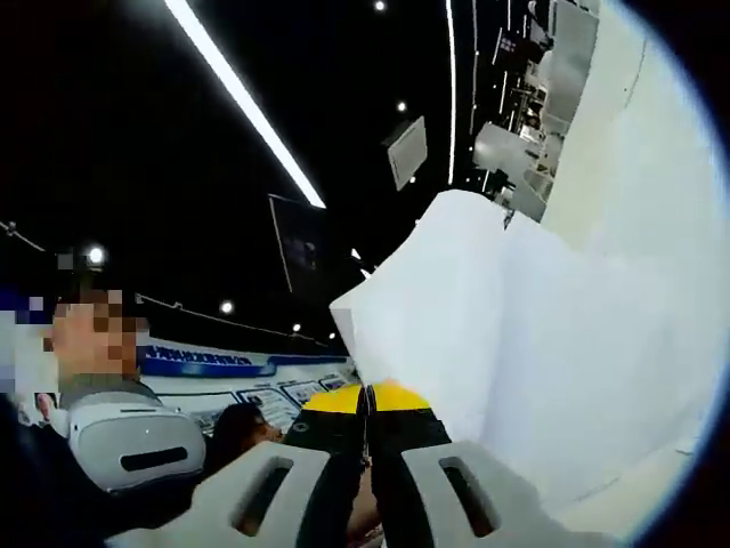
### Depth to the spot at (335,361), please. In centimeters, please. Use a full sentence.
Seen from the camera, the spot at (335,361) lies at a depth of 516.3 cm.

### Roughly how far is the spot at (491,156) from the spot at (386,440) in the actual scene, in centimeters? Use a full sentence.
The distance of the spot at (491,156) from the spot at (386,440) is about 681.9 cm.

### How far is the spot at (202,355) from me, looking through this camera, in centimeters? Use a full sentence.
Seen from the camera, the spot at (202,355) lies at a depth of 196.6 cm.

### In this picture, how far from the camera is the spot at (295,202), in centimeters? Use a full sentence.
In this image, the depth of the spot at (295,202) is roughly 80.5 cm.

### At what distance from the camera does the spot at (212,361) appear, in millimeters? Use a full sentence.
Looking through the camera, the spot at (212,361) is about 2036 mm away.

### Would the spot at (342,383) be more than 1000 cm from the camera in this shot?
No

